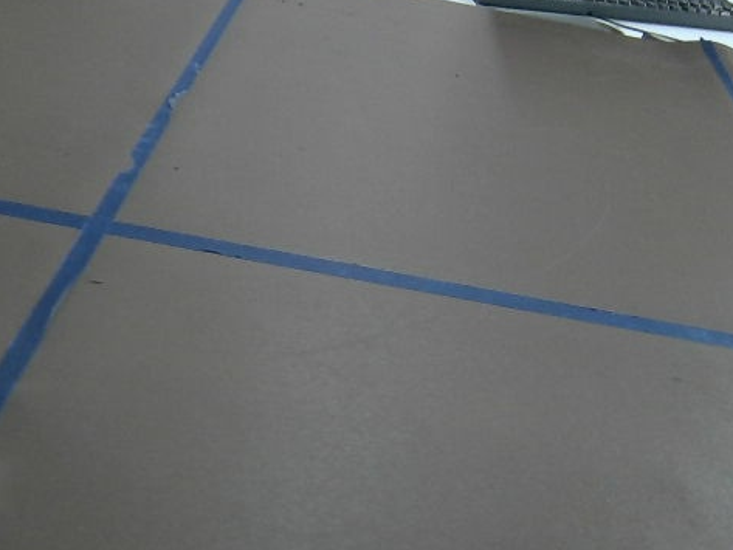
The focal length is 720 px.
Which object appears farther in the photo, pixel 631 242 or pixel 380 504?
pixel 631 242

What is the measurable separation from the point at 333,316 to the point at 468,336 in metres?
0.06

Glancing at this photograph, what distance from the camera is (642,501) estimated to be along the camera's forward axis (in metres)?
0.26

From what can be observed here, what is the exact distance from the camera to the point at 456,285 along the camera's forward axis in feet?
1.06

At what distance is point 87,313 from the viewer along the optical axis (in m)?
0.27

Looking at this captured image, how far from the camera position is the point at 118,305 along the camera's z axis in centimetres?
27.1

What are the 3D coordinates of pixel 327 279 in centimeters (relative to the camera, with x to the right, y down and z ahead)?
(-1.7, 0.2, 30.8)

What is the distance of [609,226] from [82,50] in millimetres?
306

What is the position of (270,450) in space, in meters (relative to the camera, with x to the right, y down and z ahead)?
(-0.032, 0.059, 0.239)

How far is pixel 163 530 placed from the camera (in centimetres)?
21.0

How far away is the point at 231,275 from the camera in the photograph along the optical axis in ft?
0.97

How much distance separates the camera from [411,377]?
277 millimetres

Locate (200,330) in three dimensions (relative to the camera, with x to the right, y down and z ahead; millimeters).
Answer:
(-64, 21, 271)

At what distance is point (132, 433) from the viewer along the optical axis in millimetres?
232

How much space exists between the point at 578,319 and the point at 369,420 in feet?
0.39

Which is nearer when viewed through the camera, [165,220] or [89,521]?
[89,521]

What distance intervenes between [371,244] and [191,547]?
165 millimetres

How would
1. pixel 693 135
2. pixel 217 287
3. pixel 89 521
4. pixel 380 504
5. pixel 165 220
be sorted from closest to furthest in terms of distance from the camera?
pixel 89 521 < pixel 380 504 < pixel 217 287 < pixel 165 220 < pixel 693 135

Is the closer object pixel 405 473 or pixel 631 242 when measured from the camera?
pixel 405 473

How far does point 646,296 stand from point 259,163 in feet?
0.65

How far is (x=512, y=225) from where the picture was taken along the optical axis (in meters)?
0.37

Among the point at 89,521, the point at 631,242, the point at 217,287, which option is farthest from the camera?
the point at 631,242

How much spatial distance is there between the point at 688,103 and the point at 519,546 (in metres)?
0.39
